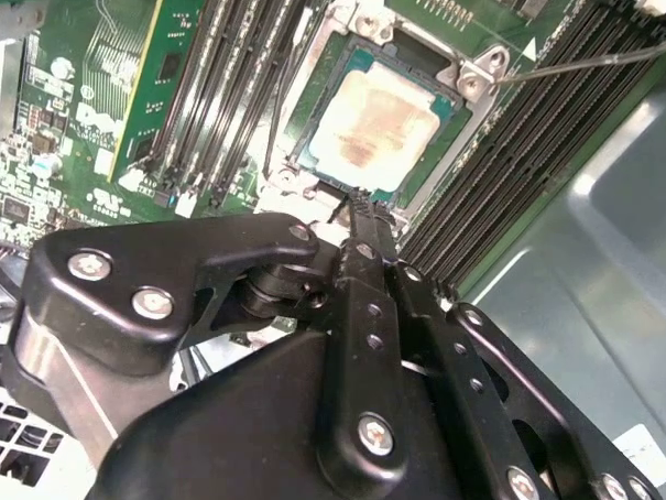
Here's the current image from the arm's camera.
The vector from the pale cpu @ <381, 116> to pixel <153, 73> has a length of 8.4 centimetres.
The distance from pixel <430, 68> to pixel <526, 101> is 4.2 centimetres.
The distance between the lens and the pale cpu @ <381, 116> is 17.3 centimetres.
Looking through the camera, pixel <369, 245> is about 13.2 centimetres away.
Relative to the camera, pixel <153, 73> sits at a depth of 14.5 centimetres.
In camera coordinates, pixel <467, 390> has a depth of 8.2 centimetres.
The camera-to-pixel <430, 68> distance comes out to 16.9 centimetres.
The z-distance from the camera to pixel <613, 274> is 16.1 centimetres.
